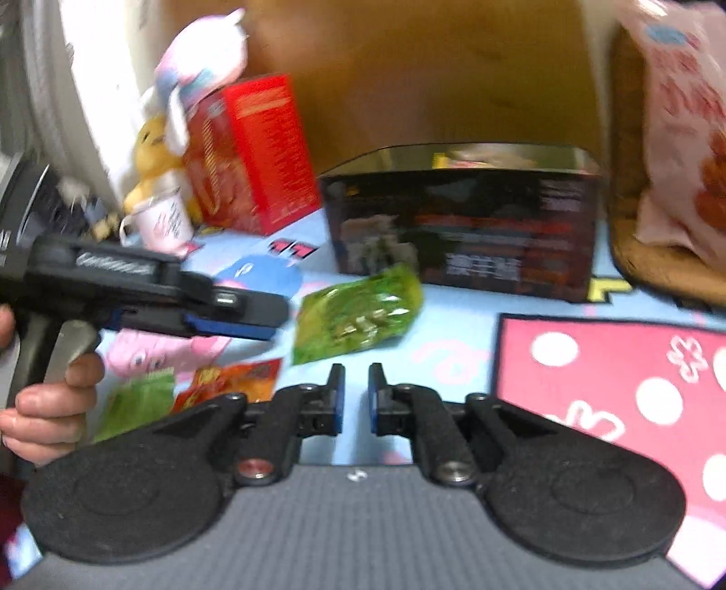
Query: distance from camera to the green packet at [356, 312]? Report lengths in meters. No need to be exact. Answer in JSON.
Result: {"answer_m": 0.20}
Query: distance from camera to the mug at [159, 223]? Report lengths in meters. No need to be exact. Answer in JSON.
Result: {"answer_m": 0.43}
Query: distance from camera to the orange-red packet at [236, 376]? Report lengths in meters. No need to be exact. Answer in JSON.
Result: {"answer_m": 0.20}
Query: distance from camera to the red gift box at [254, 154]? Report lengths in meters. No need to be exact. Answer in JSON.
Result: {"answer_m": 0.36}
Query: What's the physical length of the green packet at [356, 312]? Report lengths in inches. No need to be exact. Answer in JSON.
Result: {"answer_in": 3}
